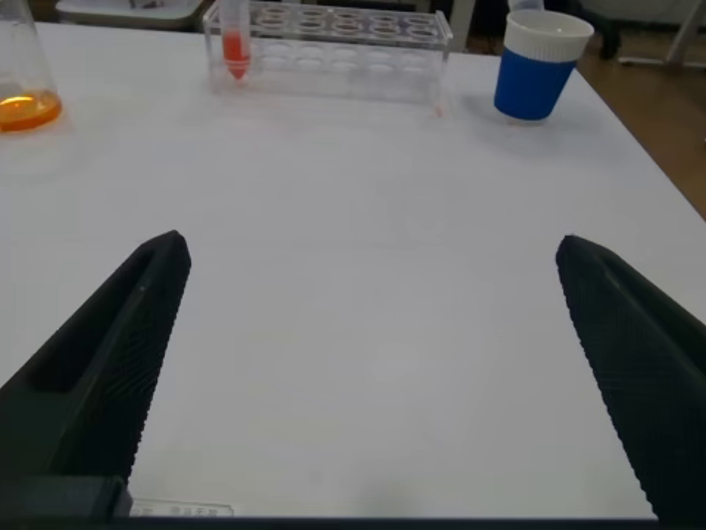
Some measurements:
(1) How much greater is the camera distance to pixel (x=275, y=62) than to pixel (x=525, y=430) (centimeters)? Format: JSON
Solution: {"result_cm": 30.5}
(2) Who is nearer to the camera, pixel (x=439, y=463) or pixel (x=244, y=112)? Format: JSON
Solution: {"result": "pixel (x=439, y=463)"}
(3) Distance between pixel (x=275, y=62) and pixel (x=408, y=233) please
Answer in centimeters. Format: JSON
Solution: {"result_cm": 31.8}
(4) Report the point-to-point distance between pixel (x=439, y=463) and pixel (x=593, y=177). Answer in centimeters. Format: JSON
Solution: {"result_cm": 32.0}
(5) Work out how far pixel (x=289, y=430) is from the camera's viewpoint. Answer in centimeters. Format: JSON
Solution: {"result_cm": 23.9}
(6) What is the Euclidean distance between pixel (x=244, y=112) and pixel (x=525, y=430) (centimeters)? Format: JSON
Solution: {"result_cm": 38.4}
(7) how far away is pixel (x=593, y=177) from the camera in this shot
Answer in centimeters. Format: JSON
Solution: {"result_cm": 43.6}
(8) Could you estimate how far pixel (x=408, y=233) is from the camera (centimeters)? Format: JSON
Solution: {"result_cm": 35.9}
